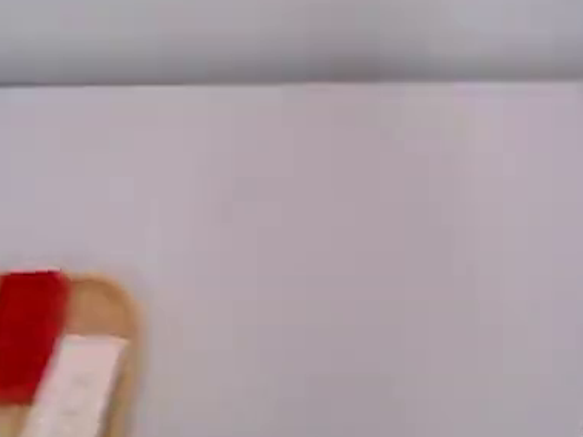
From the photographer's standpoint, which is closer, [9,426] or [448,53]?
[9,426]

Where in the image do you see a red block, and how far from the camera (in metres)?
[22, 339], 0.290 metres

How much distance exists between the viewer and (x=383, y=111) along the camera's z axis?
407mm

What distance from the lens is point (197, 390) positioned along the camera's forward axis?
0.29 meters

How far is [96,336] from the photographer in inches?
12.24

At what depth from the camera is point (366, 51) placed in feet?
1.43

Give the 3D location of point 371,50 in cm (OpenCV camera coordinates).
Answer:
(5.7, -12.1, 43.3)

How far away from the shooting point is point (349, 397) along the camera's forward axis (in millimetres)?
289

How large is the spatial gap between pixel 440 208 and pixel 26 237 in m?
0.25

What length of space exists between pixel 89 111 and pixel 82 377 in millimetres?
209

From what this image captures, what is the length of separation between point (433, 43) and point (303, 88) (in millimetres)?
98

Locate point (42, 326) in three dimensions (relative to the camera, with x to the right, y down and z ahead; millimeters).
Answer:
(-123, 54, 295)

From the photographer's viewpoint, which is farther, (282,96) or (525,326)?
(282,96)

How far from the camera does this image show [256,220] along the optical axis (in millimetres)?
356

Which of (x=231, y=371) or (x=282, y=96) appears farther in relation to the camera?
(x=282, y=96)

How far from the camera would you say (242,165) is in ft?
1.26

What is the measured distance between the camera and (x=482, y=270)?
328 millimetres

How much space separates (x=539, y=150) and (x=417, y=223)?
0.330 ft
